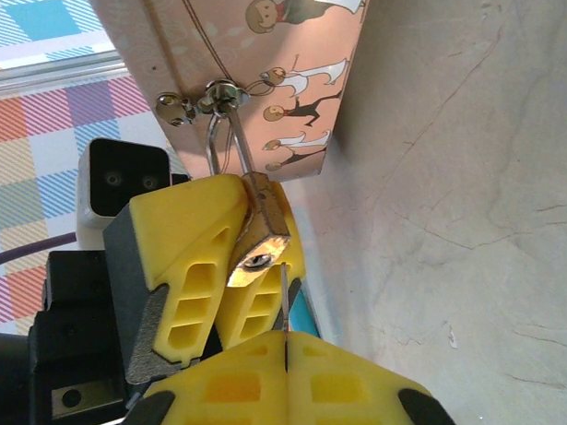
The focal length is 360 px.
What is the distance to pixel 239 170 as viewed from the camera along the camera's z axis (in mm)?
205

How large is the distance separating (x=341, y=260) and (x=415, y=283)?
0.120m

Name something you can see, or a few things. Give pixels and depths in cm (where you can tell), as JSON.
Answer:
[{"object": "pink tin", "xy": [256, 47], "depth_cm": 12.9}, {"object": "key", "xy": [284, 301]}, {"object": "keyhole", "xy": [256, 261], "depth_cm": 11.1}, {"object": "clasp", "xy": [210, 93], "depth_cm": 14.2}, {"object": "padlock", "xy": [258, 242], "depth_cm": 10.4}, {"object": "marble-patterned table", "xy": [468, 222], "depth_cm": 13.6}]

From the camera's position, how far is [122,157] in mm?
181

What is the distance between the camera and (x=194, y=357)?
0.410 ft

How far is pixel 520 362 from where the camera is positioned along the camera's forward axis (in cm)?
12.8

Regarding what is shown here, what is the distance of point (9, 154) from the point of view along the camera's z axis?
0.713 meters

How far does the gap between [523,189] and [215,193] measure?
0.304 feet

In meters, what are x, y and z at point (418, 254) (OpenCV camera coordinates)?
(0.067, 0.021, 0.180)

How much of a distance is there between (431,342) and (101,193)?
7.17 inches

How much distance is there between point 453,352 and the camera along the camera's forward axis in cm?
17.0

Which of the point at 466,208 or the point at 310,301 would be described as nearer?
the point at 466,208

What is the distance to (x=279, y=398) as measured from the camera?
2.41 inches

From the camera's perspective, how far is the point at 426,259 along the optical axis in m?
0.173

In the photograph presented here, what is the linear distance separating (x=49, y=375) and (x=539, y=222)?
168 millimetres

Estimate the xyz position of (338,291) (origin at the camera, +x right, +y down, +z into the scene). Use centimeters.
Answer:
(5.3, 7.5, 34.4)

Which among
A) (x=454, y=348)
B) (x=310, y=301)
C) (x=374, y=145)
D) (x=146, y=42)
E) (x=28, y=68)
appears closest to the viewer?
(x=146, y=42)

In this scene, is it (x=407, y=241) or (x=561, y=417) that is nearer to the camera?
(x=561, y=417)
